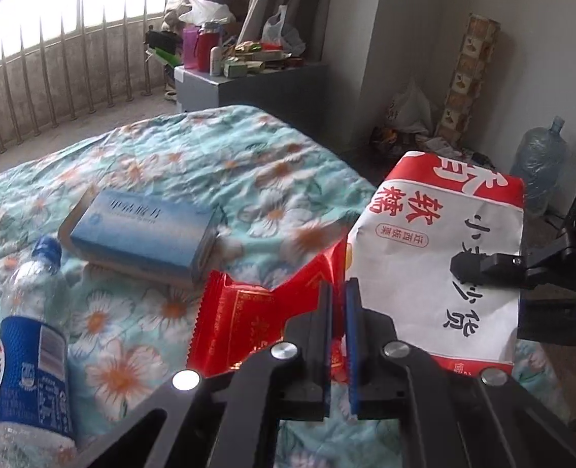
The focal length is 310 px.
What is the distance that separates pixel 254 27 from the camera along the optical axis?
1.11 metres

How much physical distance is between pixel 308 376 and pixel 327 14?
4.914 ft

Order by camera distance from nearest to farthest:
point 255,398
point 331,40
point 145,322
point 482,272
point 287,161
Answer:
point 255,398
point 482,272
point 145,322
point 287,161
point 331,40

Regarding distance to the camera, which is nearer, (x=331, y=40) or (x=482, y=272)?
(x=482, y=272)

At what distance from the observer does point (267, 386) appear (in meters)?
0.07

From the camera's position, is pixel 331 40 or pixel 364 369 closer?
pixel 364 369

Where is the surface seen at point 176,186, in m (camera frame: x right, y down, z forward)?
(-0.121, -0.049, 0.320)

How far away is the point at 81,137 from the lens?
4.727ft

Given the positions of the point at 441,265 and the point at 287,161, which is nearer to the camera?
the point at 441,265

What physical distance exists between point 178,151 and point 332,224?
0.21 meters

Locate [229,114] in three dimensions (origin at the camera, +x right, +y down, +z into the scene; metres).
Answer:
(-0.095, -0.183, 0.454)

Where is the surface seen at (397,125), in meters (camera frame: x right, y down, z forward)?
(0.514, -0.521, 1.359)

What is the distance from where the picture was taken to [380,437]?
164mm

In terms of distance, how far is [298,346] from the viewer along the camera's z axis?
0.08 meters

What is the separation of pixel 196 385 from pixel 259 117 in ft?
1.48

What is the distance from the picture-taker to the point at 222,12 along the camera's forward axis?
119.5cm

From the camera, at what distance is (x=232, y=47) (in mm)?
1044

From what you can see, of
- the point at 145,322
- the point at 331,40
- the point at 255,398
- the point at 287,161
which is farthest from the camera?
the point at 331,40

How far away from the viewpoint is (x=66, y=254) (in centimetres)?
25.0

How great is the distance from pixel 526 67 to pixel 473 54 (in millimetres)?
321

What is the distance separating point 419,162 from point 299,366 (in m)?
0.18

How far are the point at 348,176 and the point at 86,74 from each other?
205.8 centimetres

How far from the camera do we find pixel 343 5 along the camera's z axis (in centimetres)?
106.7
